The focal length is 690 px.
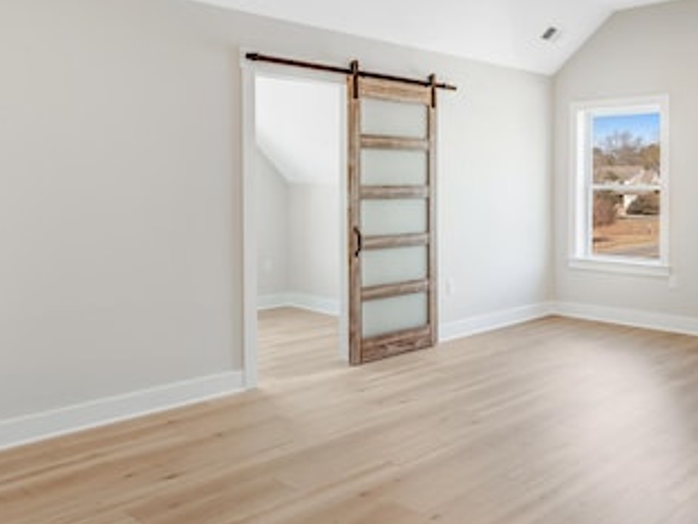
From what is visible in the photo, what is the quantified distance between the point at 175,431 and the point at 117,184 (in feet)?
4.62

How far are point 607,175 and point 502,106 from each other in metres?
1.31

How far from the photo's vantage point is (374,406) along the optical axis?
14.2 feet

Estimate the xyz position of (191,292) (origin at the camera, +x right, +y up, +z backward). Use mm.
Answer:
(-922, -168, -4561)

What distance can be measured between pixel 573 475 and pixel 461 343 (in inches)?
108

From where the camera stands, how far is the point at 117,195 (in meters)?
4.24

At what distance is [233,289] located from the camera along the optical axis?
186 inches

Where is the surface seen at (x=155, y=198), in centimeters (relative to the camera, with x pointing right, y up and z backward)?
(-110, 39, -437)

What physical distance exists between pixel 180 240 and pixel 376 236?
1.55m

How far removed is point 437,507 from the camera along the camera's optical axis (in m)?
2.95

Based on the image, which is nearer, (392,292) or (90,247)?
(90,247)

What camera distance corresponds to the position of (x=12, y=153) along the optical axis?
390 cm

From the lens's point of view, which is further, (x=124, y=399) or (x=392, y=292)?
(x=392, y=292)

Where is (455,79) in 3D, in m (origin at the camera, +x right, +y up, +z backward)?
(0.94, 1.60, -5.88)

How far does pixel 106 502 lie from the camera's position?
129 inches

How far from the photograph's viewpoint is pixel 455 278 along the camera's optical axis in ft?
19.8

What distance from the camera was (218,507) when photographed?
10.3 ft

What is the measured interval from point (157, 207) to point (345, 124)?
1539mm

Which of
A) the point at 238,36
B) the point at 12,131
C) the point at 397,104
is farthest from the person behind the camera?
the point at 397,104

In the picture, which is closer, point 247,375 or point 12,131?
point 12,131

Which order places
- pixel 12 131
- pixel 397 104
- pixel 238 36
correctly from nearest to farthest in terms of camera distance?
pixel 12 131, pixel 238 36, pixel 397 104

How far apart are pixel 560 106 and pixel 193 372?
14.1 feet

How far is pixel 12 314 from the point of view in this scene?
13.0 feet
